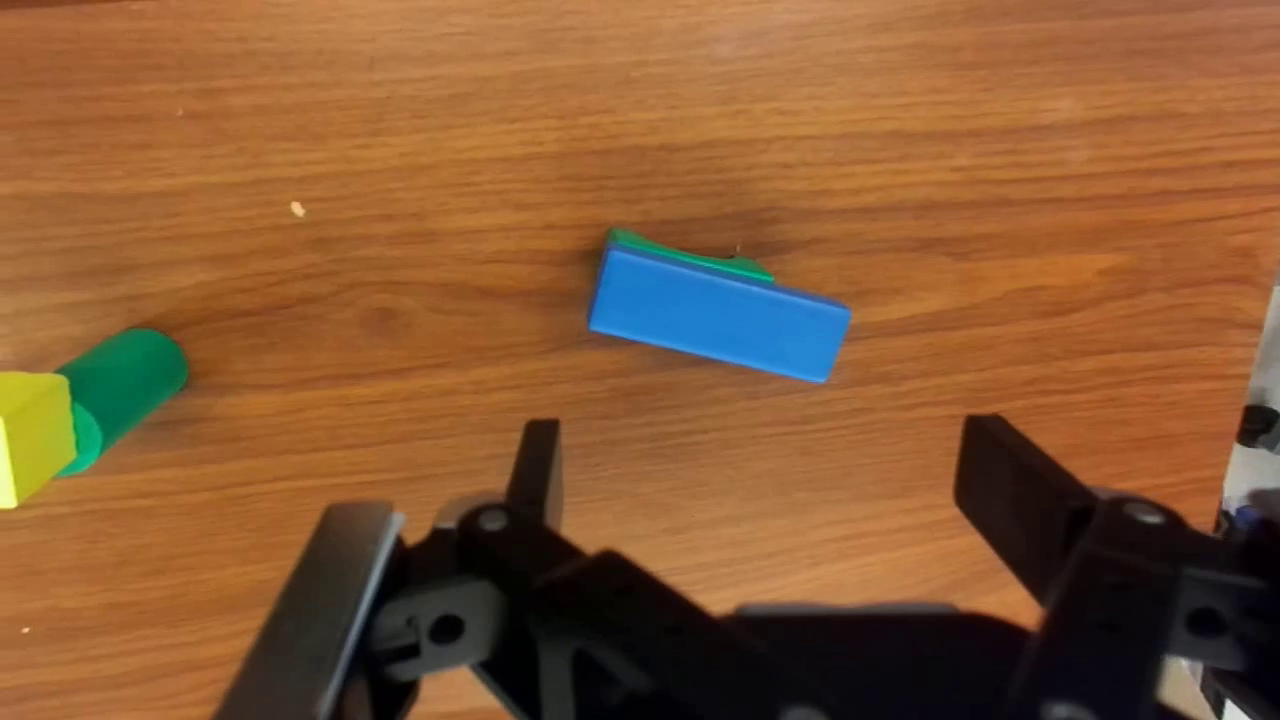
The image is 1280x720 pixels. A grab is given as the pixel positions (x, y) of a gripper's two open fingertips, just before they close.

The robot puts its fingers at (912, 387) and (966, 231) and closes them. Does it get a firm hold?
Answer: No

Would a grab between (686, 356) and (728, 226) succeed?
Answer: Yes

